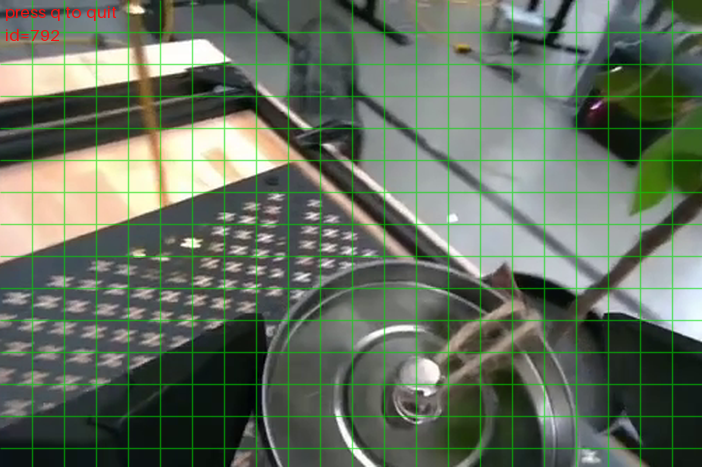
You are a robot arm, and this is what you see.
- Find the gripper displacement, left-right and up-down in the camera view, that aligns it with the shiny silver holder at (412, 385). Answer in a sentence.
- Lining the jaws up with the shiny silver holder at (412, 385) requires a translation of 0.7 centimetres to the left and 1.3 centimetres down.
